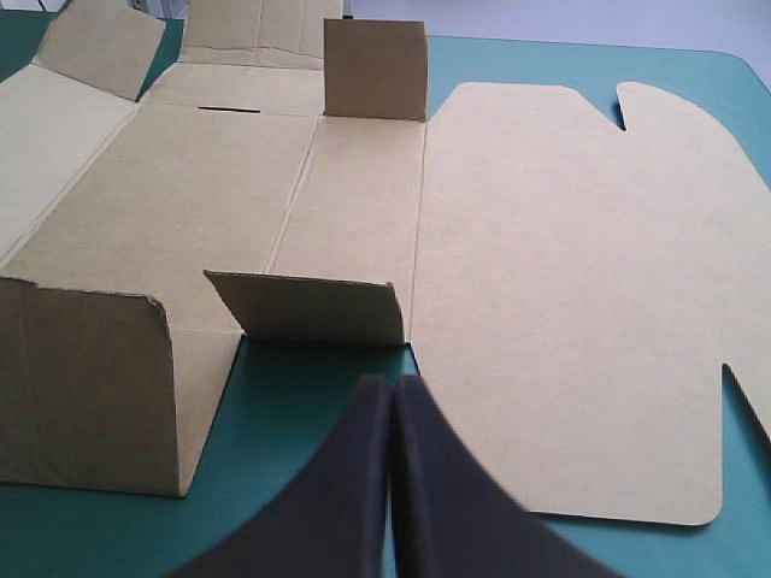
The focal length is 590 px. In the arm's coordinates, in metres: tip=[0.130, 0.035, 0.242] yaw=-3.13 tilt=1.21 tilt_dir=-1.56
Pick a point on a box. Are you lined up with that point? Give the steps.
Box: pixel (542, 240)
Going straight down, the gripper lands: below the picture
Offset right in the picture ≈ 0.113 m
Offset up in the picture ≈ 0.263 m
Picture right, in the arm's axes = (cos(yaw), sin(yaw)) = (cos(-3.13), sin(-3.13)) = (-1.000, -0.012)
Picture up, in the arm's axes = (-sin(yaw), cos(yaw)) = (0.012, -1.000)
Move = offset right · picture right + offset up · picture up = 0.113 · (-1.000, -0.012) + 0.263 · (0.012, -1.000) = (-0.110, -0.264) m
Goal = tip + move = (0.130, 0.035) + (-0.110, -0.264) = (0.020, -0.229) m
Length of the move = √((-0.110)² + (-0.264)²) = 0.286 m
Lined up (within 0.02 m)? 0.286 ≥ 0.02, so no
